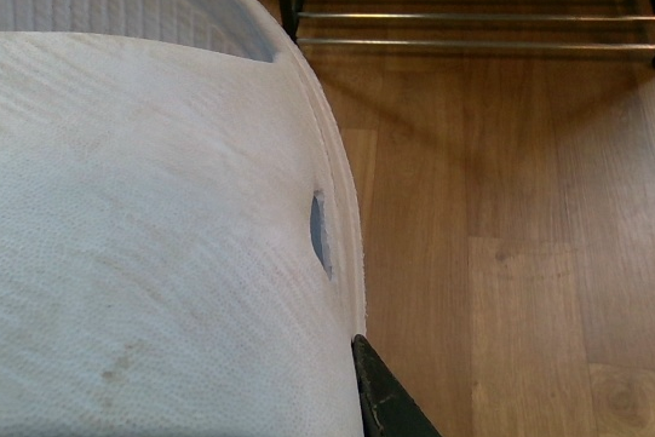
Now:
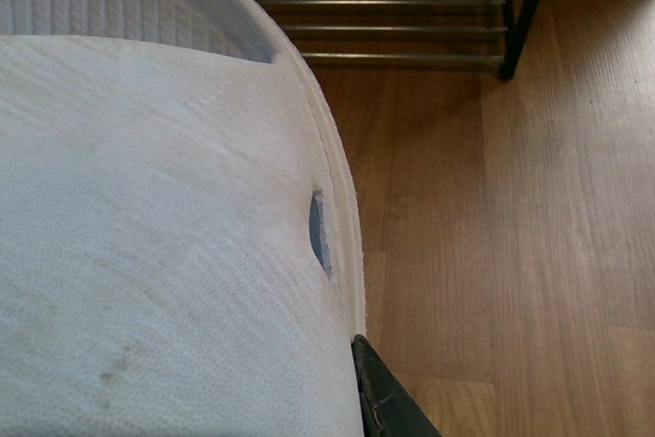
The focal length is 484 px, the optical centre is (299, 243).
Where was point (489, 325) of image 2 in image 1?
[489, 324]
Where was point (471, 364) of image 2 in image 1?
[471, 364]
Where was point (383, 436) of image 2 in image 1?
on the gripper
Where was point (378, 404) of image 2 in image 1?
on the gripper
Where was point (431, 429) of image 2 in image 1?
on the gripper
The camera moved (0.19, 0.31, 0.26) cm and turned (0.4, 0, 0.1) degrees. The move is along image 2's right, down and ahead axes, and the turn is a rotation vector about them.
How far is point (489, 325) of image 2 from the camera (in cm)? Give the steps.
Match in image 1: (489, 324)
Lens distortion: small
Without the rotation = (489, 324) rotated by (-0.4, 0, -0.1) degrees = (489, 327)
Disparity in y = 327 − 325 = 2 px, too small to triangulate
Depth by eye ≈ 49.7 cm
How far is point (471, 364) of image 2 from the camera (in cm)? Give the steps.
Match in image 1: (471, 364)
Lens distortion: small
Without the rotation = (471, 364) rotated by (-0.4, 0, -0.1) degrees = (472, 367)
Disparity in y = 367 − 364 = 3 px, too small to triangulate
Depth by eye ≈ 47.8 cm
